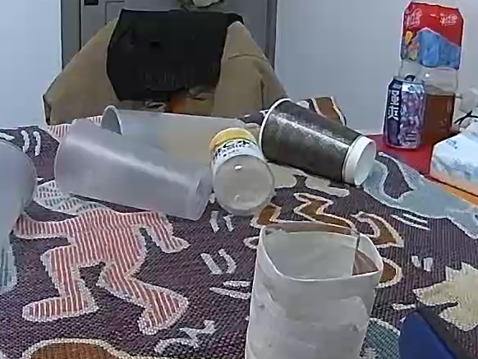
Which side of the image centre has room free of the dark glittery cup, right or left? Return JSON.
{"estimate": "left"}
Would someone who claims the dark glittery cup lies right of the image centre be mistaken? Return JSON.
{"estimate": "no"}
